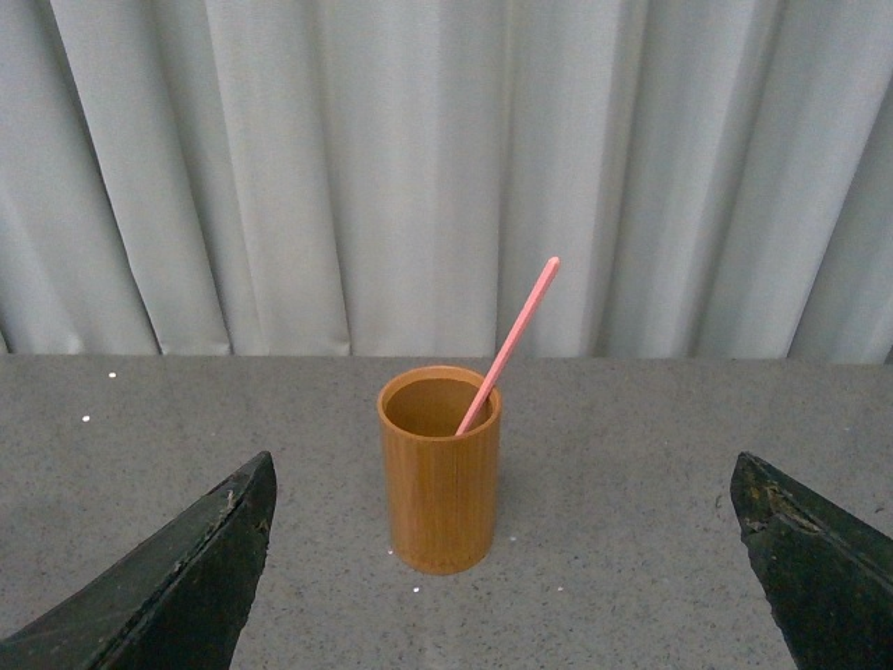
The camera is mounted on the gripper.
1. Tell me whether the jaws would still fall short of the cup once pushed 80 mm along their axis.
yes
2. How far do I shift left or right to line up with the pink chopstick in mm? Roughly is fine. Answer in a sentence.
Taken left-right from the claw, the pink chopstick is located 56 mm right.
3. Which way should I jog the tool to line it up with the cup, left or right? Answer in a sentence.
The side of the gripper that the cup is on is the left.
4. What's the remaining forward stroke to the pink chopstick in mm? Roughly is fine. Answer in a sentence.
Moving straight along its axis, the tool tip reaches the level of the pink chopstick after 256 mm.
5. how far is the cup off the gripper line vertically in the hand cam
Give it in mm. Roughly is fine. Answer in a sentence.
To bring the jaws onto the cup vertically in the wrist view, the gripper should travel 177 mm down.
